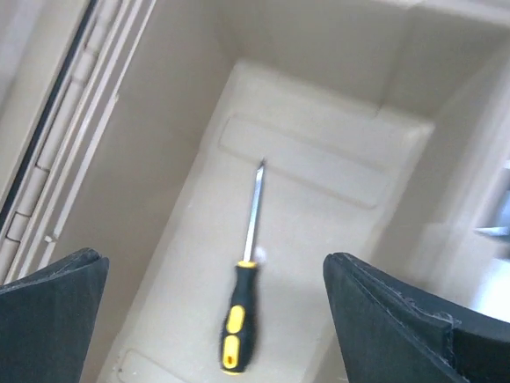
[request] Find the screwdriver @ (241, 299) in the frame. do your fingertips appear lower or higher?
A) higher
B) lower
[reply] A) higher
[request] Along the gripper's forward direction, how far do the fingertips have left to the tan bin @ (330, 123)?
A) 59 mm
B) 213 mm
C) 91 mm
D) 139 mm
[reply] B) 213 mm
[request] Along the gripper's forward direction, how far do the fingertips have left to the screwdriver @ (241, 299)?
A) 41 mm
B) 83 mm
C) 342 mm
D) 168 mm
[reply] B) 83 mm
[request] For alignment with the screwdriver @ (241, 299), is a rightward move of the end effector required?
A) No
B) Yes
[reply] B) Yes
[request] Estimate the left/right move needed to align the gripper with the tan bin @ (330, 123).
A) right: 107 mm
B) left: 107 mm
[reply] A) right: 107 mm
